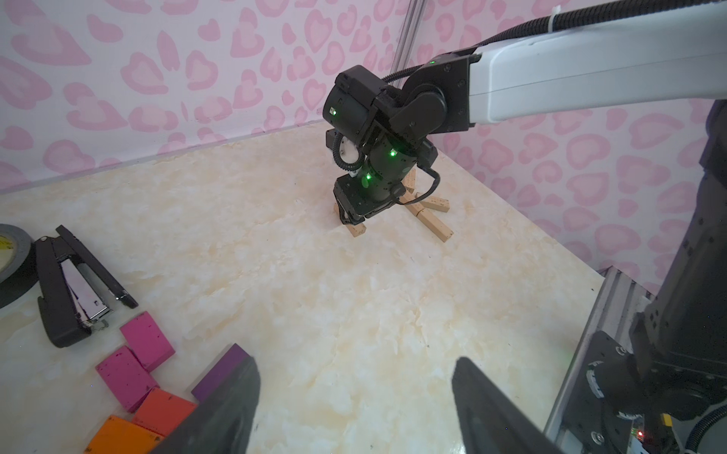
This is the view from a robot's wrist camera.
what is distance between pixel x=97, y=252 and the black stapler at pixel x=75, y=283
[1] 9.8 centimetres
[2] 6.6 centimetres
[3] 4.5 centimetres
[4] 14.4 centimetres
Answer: [2] 6.6 centimetres
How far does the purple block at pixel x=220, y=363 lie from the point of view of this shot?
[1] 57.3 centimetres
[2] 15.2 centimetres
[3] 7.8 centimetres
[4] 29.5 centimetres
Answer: [4] 29.5 centimetres
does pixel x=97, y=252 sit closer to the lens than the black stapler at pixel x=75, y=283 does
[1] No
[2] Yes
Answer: [1] No
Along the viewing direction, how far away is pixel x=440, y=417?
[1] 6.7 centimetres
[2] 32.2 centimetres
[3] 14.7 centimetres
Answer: [2] 32.2 centimetres
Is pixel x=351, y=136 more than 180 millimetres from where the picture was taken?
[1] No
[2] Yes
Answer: [2] Yes
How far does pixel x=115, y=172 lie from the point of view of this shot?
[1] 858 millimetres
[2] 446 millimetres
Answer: [2] 446 millimetres
